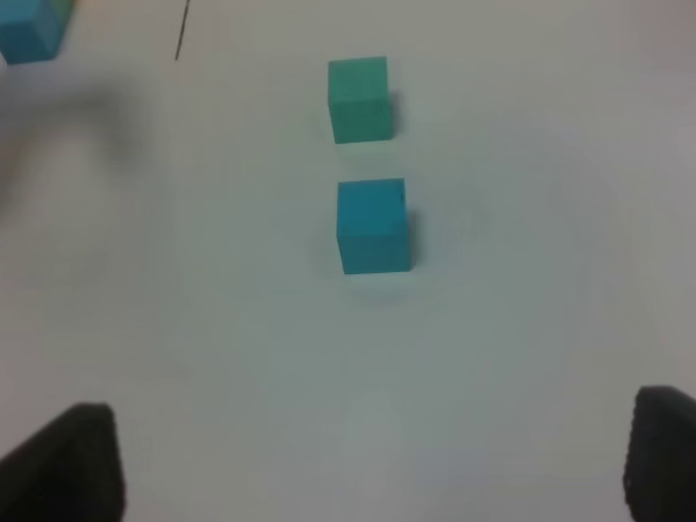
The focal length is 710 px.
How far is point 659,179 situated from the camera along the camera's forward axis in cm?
43.2

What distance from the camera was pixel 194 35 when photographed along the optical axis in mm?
543

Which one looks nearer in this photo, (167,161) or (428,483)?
(428,483)

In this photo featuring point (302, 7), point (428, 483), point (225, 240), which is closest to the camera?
point (428, 483)

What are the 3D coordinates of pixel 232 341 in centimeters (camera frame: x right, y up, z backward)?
(-6.2, -4.3, -38.2)

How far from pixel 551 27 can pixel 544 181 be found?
154 millimetres

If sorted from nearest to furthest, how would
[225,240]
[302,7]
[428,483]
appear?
[428,483] → [225,240] → [302,7]

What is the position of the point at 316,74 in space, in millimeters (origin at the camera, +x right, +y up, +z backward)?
(-23, 134, -510)

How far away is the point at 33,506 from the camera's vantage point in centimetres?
9.0

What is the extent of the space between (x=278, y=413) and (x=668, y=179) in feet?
0.891

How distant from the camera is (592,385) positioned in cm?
35.8

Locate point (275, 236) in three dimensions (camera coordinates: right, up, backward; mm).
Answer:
(-43, 15, -424)

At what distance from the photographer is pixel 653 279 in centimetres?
39.1

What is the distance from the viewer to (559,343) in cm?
37.2

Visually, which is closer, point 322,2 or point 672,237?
point 672,237

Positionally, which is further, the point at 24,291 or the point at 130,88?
the point at 130,88

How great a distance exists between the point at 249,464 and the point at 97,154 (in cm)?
24.2

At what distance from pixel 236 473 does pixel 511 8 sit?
0.398 m

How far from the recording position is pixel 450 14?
0.541 metres

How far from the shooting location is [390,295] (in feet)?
1.298

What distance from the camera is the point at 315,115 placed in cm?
48.5

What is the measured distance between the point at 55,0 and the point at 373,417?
15.79 inches

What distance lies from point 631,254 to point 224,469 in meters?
0.249
